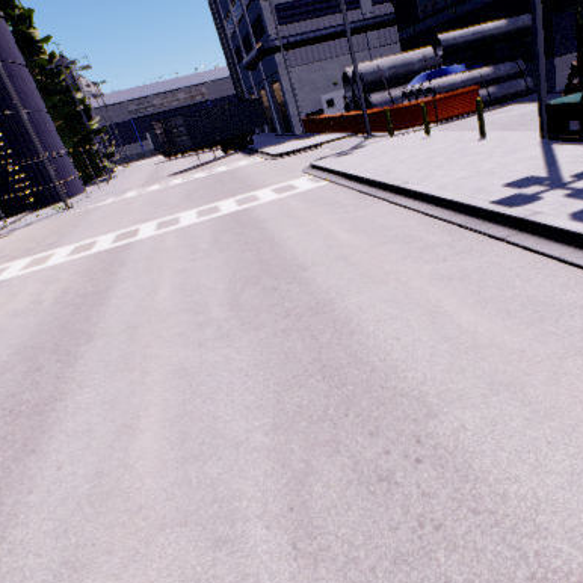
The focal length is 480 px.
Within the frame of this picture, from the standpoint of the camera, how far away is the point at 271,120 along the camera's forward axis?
5435 cm

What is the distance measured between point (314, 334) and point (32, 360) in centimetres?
492

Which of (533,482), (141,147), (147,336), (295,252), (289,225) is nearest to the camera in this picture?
(533,482)

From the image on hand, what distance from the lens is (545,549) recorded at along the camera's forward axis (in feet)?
8.65

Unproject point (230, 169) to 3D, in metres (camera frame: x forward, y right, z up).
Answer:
(29.91, -3.38, 7.16)

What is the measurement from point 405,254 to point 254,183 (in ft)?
47.3

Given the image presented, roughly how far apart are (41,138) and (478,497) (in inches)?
1581

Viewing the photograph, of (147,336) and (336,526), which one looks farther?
(147,336)

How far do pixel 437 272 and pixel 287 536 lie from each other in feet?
15.2

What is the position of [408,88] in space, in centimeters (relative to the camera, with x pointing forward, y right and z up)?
(2782, 692, 1171)

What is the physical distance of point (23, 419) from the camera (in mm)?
6449

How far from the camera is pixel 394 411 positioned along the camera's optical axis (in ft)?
14.1

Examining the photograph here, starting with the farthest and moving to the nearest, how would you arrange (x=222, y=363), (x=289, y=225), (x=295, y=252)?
(x=289, y=225) → (x=295, y=252) → (x=222, y=363)

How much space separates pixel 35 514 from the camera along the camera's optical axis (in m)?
4.56

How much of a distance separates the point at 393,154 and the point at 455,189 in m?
7.40

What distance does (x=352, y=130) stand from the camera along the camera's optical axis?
2940cm

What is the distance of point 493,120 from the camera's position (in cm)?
1995

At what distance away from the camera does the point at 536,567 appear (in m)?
2.56

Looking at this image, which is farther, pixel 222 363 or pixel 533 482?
pixel 222 363

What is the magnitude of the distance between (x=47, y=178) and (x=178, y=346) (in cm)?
3394

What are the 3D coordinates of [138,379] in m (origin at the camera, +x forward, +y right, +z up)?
(6.53, -1.92, -1.15)

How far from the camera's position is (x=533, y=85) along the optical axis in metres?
25.2

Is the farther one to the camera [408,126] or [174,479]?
[408,126]
